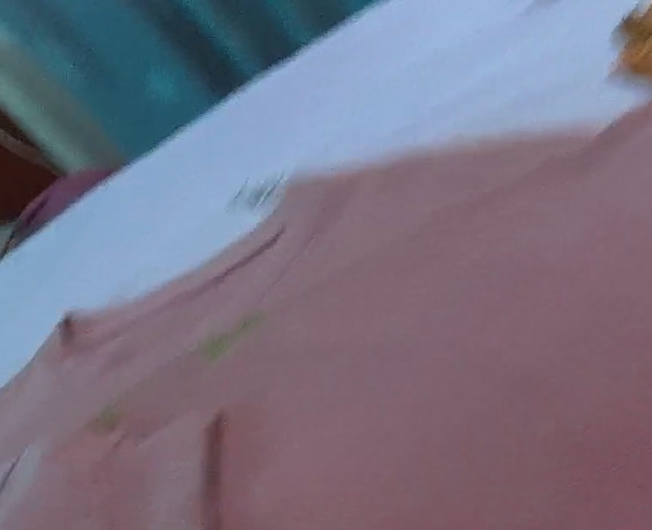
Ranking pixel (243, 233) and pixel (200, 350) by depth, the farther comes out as pixel (243, 233).
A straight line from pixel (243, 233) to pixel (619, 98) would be twenty-two centimetres long.
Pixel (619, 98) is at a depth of twenty-eight centimetres.
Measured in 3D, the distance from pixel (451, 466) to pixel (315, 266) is thirteen centimetres.
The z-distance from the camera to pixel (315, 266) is thirty centimetres.
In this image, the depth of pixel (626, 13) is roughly thirty-two centimetres.
